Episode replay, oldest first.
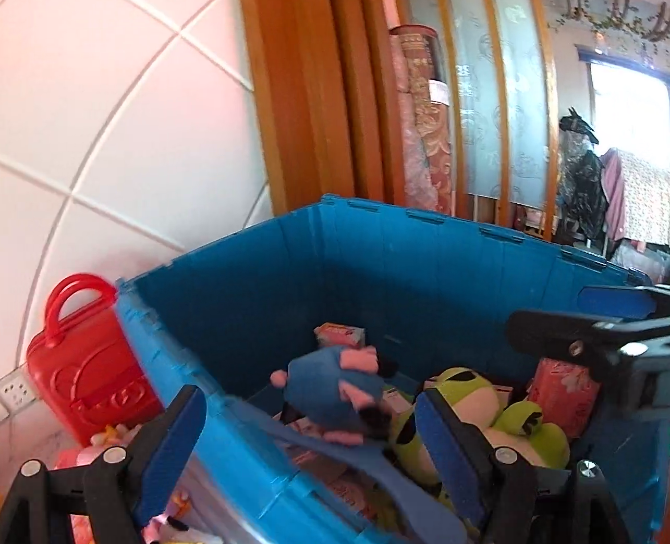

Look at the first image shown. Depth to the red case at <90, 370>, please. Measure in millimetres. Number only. 370
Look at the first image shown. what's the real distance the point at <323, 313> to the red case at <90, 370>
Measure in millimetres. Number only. 441
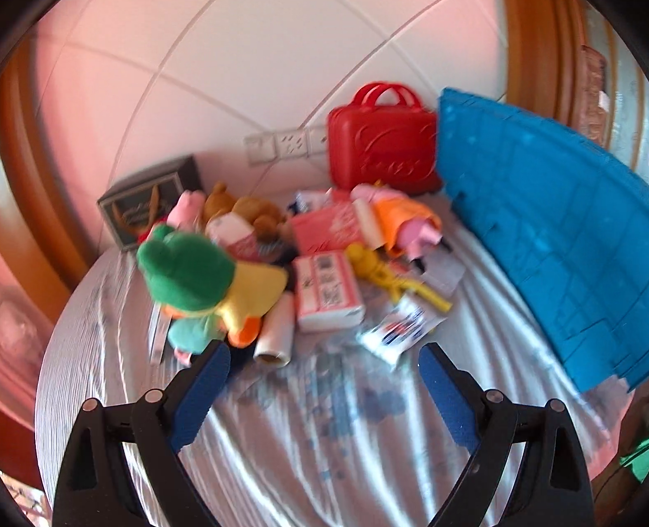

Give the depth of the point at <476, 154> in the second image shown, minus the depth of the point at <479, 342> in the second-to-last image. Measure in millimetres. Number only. -87
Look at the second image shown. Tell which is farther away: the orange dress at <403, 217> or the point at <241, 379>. orange dress at <403, 217>
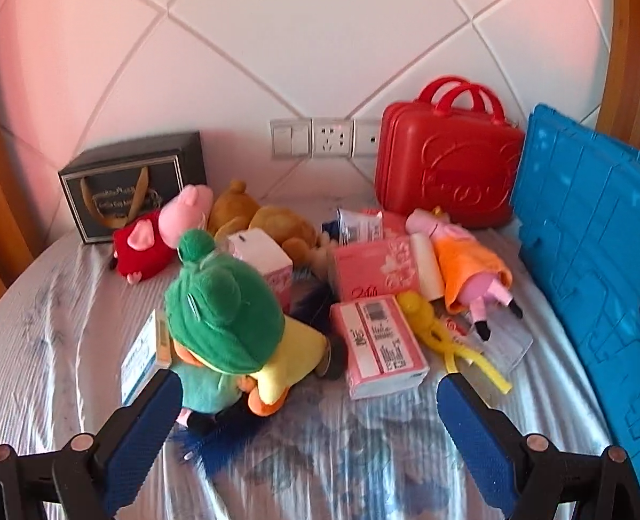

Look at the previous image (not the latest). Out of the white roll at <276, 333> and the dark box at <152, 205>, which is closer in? white roll
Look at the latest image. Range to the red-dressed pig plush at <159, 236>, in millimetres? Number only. 444
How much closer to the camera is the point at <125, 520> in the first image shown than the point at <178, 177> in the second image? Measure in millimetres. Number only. 419
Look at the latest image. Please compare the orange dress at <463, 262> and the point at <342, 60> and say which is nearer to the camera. orange dress at <463, 262>
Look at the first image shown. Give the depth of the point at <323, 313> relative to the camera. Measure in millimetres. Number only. 626
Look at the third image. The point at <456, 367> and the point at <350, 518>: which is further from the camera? point at <456, 367>
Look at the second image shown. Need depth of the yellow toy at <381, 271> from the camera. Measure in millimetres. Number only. 398
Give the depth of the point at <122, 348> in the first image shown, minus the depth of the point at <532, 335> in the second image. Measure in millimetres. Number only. 129
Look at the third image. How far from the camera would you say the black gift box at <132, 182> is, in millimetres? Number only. 485
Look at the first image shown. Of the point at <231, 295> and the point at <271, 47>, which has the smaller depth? point at <231, 295>
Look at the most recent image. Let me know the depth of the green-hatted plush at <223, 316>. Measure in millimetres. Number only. 221
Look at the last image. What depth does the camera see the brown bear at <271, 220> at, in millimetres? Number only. 441
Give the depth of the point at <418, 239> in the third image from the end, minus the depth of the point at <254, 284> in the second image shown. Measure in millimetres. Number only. 159
